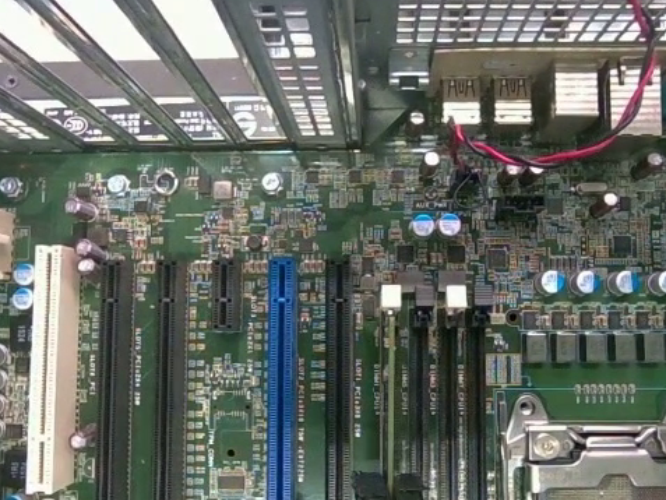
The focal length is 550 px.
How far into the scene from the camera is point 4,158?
22.0cm

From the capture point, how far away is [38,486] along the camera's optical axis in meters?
0.19

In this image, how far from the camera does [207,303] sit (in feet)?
0.68

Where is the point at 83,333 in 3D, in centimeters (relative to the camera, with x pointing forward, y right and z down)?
(20.8, -9.3, 3.1)

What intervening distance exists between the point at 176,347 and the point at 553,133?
0.16 meters

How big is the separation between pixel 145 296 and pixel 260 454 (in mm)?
72

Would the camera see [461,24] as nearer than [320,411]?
Yes

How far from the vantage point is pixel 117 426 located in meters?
0.20

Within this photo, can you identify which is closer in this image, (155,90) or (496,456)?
(155,90)

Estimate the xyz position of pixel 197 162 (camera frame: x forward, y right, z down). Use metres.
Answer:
(0.214, -0.051, -0.033)

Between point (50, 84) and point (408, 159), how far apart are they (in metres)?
0.12

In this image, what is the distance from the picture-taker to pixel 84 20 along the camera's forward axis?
129 mm

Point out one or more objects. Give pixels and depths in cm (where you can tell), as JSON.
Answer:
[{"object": "ram", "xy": [391, 393]}, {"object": "CPU socket", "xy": [608, 490], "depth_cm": 18.2}]

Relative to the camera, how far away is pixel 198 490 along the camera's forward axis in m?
0.20

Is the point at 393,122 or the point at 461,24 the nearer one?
the point at 461,24

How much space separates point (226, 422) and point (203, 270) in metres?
0.06

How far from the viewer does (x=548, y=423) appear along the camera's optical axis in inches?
7.43

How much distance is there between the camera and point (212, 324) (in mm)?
202
